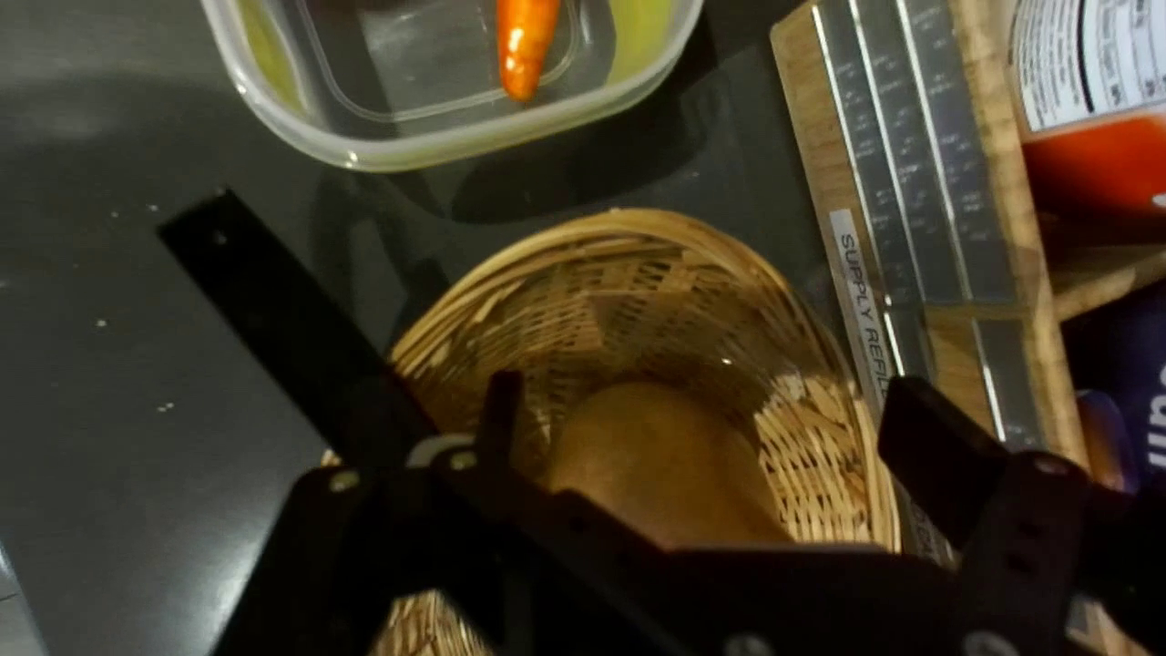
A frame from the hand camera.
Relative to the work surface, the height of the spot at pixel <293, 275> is 2.9 in.
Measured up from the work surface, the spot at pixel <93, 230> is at 0.0 in.
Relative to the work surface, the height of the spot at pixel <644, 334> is 1.5 in.
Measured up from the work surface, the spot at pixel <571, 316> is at 1.7 in.
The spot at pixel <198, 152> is 0.0 in above the work surface.
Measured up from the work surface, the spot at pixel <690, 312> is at 1.9 in.
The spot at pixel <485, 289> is 2.6 in above the work surface.
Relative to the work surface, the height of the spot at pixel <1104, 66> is 4.2 in.
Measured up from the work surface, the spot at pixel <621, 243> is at 2.7 in.
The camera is 8.8 in above the work surface.
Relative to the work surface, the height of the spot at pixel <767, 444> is 1.4 in.
